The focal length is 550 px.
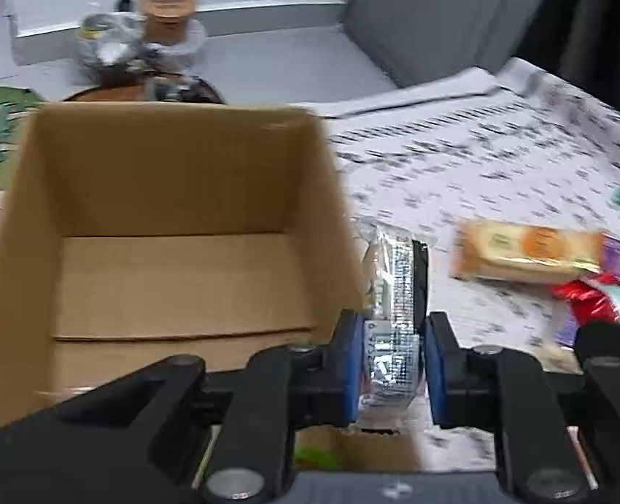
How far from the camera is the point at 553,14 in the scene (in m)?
0.60

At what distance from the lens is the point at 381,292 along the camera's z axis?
13.8cm

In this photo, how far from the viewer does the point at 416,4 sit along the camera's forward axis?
124.1cm

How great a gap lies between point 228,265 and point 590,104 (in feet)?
1.24

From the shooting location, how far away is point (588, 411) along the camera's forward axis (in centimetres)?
8.4

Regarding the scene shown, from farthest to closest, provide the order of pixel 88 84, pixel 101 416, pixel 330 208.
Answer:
pixel 88 84 > pixel 330 208 > pixel 101 416

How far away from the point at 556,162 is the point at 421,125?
0.13 metres

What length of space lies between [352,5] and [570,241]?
133.4 cm

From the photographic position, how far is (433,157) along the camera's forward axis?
40.8 centimetres

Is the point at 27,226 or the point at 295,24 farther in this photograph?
the point at 295,24

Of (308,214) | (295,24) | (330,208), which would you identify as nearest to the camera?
(330,208)

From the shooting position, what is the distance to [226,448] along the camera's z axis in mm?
73

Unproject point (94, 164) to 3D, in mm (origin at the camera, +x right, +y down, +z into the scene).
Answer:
(-115, -43, 269)

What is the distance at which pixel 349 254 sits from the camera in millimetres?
232

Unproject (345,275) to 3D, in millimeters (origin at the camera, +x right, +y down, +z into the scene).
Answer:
(15, 10, 239)

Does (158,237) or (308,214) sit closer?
(308,214)

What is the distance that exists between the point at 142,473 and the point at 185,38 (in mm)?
1227

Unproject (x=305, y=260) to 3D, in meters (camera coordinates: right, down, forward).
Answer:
(-0.003, 0.005, 0.306)

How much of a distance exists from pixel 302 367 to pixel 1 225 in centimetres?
16.2

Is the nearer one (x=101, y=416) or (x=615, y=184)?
(x=101, y=416)

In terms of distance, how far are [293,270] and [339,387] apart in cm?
22.1

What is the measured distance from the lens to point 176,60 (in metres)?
1.14

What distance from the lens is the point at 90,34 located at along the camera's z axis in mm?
1005
